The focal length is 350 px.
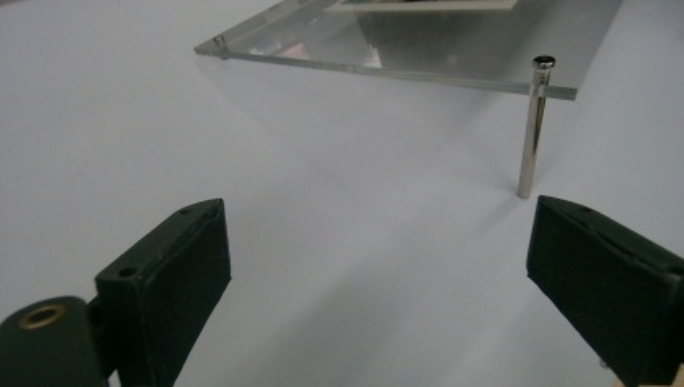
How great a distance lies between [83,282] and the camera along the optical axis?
148mm

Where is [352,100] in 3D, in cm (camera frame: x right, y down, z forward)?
(0.7, -6.0, 22.6)

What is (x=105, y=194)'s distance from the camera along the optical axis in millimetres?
179

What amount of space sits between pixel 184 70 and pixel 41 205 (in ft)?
0.42

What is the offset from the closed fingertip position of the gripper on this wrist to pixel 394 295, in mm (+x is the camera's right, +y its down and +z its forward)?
(12, 35, 30)

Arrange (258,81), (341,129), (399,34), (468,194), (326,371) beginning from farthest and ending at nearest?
(399,34), (258,81), (341,129), (468,194), (326,371)

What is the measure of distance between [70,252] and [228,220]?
0.07m

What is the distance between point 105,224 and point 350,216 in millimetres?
118

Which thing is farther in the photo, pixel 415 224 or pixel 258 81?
pixel 258 81

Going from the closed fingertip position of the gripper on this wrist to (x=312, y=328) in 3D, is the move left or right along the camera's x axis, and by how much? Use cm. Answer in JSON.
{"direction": "left", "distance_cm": 2.1}

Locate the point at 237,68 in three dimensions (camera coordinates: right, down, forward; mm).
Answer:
(-75, -90, 250)

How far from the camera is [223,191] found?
17.9 cm

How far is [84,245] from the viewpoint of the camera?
160 mm

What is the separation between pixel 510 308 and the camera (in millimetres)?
140

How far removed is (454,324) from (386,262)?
0.04m

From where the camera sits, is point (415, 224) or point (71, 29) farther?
point (71, 29)

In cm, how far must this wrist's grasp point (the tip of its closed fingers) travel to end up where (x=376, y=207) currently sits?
5.9

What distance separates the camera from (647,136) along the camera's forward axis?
0.20 meters

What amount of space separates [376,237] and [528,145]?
80 millimetres

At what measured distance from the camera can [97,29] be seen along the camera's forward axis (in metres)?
0.29

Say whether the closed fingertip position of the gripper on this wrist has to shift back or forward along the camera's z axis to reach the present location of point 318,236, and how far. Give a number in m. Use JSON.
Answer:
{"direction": "forward", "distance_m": 0.049}

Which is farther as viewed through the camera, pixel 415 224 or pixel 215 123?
pixel 215 123

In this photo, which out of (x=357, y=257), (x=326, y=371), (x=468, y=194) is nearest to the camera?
(x=326, y=371)

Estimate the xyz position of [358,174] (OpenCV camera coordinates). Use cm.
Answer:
(0.9, -1.0, 18.6)

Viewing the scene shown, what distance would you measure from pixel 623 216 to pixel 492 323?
93 millimetres

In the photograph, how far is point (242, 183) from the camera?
183 mm

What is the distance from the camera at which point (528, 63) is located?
25.0 centimetres
